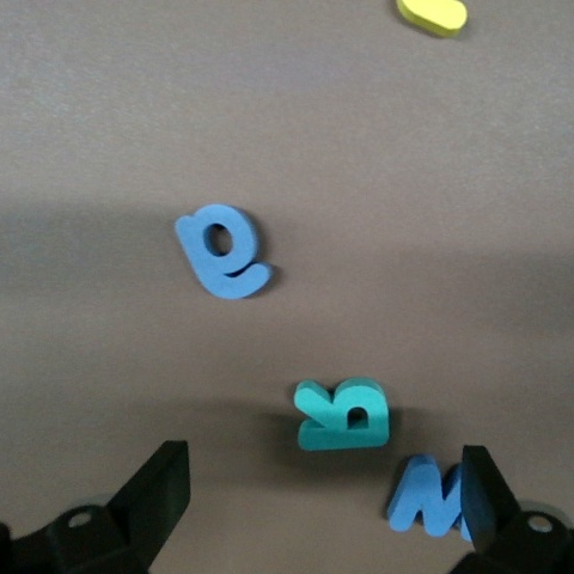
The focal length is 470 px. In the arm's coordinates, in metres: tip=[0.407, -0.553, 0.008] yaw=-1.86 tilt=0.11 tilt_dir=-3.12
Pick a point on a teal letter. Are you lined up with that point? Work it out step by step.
Teal letter: pixel (342, 413)
Spot straight below the gripper: (327, 447)
Offset right in the image ≈ 0.006 m
Offset up in the image ≈ 0.018 m
Image right, in the arm's axes = (cos(yaw), sin(yaw)) = (cos(-1.86), sin(-1.86)) = (-0.285, -0.958)
Image up, in the arm's axes = (-sin(yaw), cos(yaw)) = (0.958, -0.285)
Move = offset right * image right + offset up * image up = 0.006 * (-0.285, -0.958) + 0.018 * (0.958, -0.285) = (0.016, -0.011) m
New position = tip + move = (0.407, -0.553) + (0.016, -0.011) = (0.423, -0.564) m
Length of the move = sqrt(0.016^2 + (-0.011)^2) = 0.019 m
Lined up (within 0.02 m)? 0.019 < 0.02, so yes
